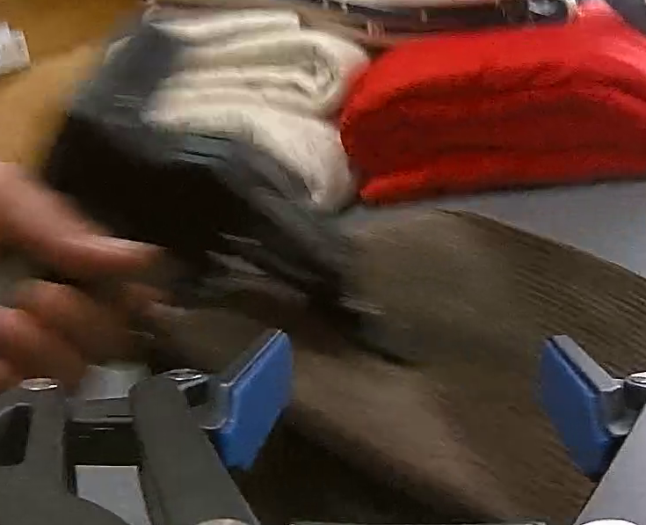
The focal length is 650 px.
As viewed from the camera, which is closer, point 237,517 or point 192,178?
point 237,517

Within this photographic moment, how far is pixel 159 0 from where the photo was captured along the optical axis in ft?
4.12

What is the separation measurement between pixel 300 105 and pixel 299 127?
0.04 metres

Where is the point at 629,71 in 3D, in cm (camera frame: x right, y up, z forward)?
(46.1, 28.5, 89.5)

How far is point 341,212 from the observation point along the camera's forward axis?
1.19 meters

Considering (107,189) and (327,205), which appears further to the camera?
(327,205)

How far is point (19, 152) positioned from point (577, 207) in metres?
1.01

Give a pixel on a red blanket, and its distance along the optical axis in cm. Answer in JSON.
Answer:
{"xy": [511, 112], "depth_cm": 98.2}

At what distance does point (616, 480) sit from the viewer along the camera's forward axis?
2.67 inches

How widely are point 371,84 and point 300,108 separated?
15.1 cm

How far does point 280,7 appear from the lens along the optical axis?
1.19 metres

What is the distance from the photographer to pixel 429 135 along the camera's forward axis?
1069mm

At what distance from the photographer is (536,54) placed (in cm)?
94.8

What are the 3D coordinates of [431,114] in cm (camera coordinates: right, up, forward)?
(17.3, 23.8, 104.0)

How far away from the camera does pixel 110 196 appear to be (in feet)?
0.85

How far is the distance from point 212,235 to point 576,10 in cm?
100.0

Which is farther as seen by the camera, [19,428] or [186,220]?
[186,220]

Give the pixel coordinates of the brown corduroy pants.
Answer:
[511,295]

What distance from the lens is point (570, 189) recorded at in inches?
39.53
